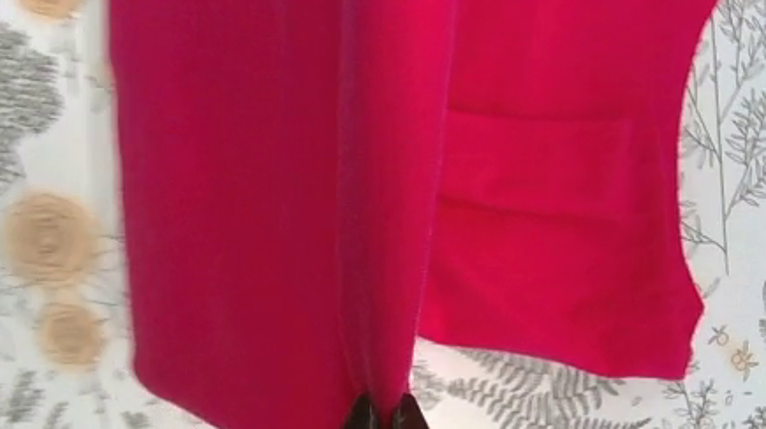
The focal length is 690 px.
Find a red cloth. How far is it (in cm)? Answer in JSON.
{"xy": [402, 101], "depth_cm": 13.5}
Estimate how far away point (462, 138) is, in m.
0.285
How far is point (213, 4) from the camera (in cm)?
26.9
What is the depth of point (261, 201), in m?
0.277
